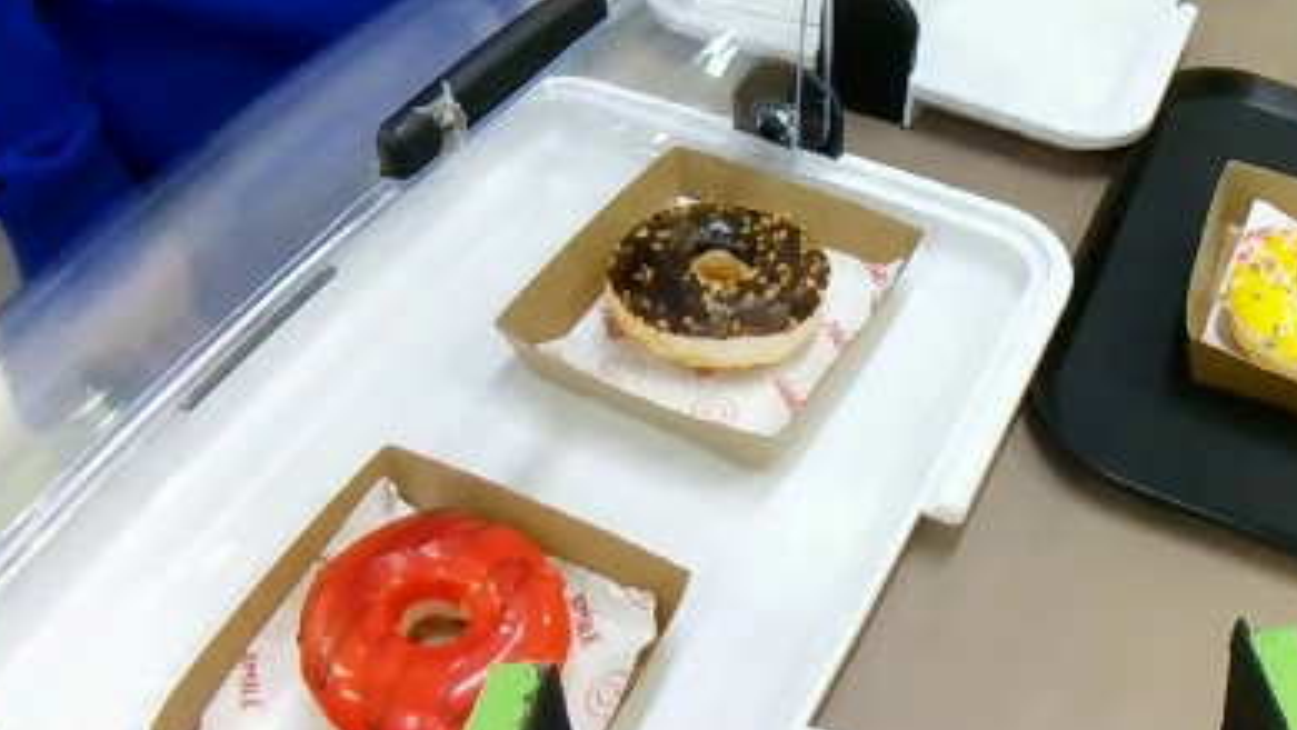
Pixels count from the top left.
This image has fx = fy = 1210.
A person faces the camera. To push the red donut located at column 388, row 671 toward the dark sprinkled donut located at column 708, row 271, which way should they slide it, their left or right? left
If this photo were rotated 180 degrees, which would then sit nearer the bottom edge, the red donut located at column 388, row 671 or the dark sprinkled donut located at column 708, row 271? the dark sprinkled donut
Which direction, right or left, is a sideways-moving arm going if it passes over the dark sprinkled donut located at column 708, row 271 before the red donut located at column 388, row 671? left
